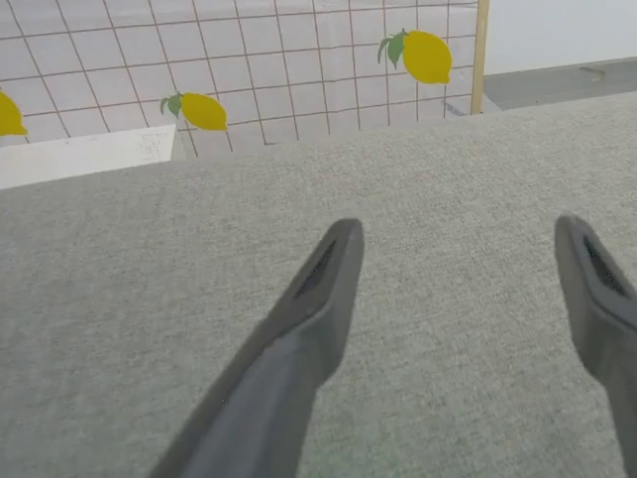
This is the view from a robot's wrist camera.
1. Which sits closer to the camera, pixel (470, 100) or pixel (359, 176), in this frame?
pixel (359, 176)
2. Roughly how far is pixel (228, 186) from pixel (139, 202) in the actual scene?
0.034 meters
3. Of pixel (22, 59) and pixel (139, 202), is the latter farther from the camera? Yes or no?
no
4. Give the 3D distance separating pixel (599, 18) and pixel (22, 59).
1.026 meters
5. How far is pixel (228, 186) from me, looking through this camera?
0.219 meters
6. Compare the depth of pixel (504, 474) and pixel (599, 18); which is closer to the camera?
pixel (504, 474)
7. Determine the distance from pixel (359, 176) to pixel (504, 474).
0.137 meters
